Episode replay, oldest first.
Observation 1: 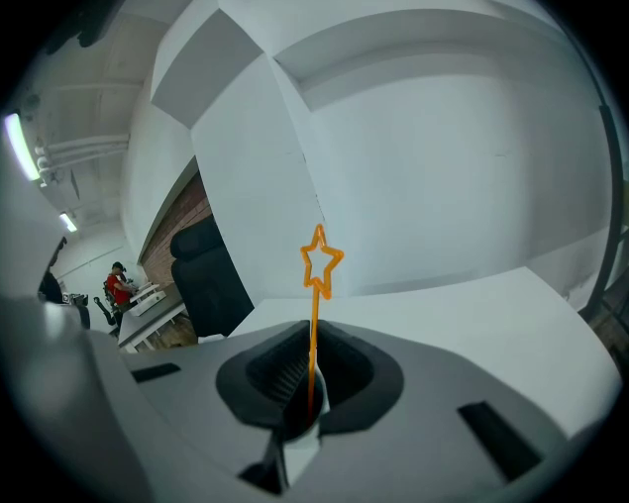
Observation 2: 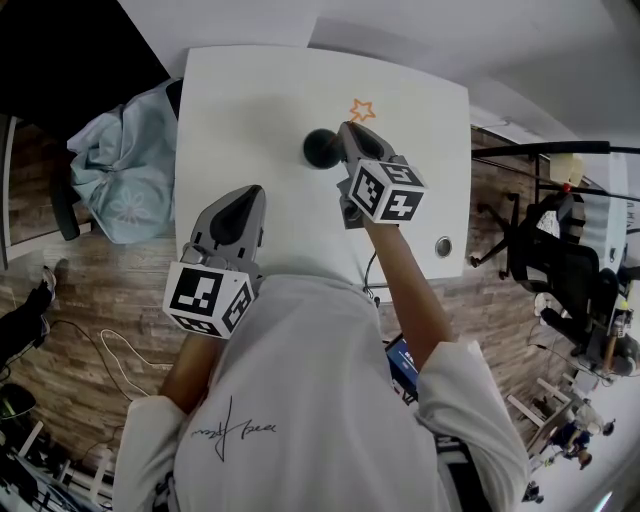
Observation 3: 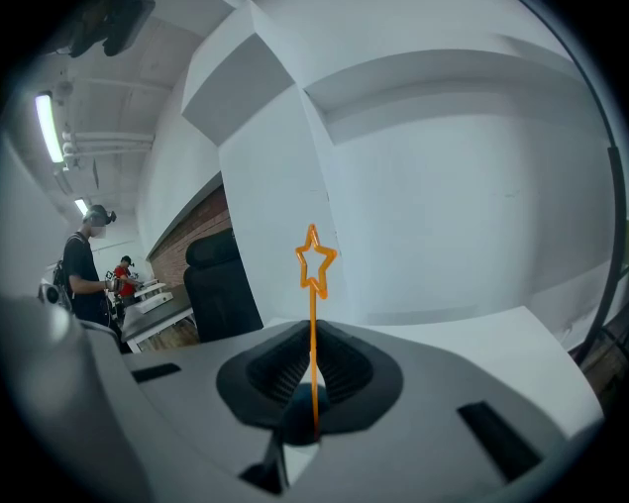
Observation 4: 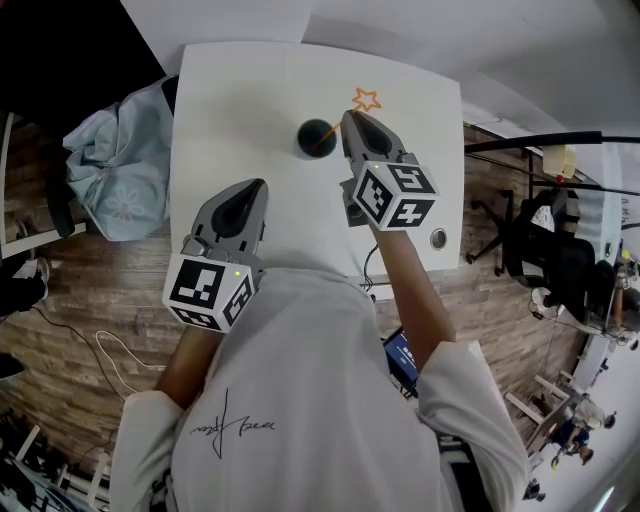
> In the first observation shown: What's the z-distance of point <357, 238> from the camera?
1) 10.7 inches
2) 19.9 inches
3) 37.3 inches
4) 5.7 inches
2
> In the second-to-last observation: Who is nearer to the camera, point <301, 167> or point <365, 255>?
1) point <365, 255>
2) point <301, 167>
2
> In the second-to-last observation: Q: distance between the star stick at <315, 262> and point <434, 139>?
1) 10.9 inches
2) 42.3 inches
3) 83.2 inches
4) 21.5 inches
4
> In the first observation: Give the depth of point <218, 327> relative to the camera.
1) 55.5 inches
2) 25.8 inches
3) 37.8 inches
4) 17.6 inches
2
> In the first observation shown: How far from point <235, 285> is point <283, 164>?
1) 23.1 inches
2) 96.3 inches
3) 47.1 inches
1
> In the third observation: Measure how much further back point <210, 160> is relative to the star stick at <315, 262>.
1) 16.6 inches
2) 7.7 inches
2
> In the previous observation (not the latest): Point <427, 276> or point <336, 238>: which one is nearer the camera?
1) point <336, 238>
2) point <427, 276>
1
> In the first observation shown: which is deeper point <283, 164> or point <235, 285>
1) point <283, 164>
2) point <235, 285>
2
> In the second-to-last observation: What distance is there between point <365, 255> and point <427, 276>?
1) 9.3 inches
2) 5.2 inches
1
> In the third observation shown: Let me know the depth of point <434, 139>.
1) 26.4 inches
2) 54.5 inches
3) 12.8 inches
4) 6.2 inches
3
